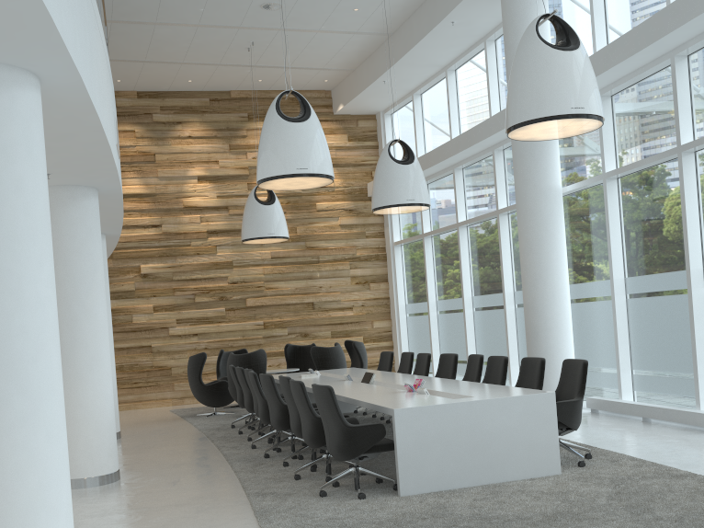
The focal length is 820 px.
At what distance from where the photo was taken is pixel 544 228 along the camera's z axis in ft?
37.3

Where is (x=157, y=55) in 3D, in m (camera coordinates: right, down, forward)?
(-3.62, -3.86, 15.53)

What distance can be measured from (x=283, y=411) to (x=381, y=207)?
397 centimetres

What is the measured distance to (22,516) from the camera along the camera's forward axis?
4.52 metres

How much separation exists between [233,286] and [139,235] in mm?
2237

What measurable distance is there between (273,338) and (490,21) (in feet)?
26.5

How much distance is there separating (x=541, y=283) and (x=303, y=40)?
6.84 m

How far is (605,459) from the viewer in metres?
7.55

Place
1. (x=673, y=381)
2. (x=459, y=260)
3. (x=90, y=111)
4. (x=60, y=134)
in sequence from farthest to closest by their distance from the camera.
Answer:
(x=459, y=260), (x=673, y=381), (x=60, y=134), (x=90, y=111)

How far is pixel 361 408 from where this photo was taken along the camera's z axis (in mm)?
13648

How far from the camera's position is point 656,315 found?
33.2 ft

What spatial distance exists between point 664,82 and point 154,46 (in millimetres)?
9088

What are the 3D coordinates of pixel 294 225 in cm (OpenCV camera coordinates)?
(-127, -83, 1816)

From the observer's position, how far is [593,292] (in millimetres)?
11519

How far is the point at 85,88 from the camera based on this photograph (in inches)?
210

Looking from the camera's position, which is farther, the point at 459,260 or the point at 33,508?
the point at 459,260

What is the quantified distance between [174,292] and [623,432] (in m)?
10.8

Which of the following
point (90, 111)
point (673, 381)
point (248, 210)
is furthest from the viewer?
point (248, 210)

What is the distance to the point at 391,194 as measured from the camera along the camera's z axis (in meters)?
11.8

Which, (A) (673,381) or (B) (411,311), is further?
(B) (411,311)

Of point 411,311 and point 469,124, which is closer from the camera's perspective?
point 469,124

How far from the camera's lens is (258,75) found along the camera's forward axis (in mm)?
17185

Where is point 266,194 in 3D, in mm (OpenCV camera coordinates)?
(-1882, -1509, 18043)
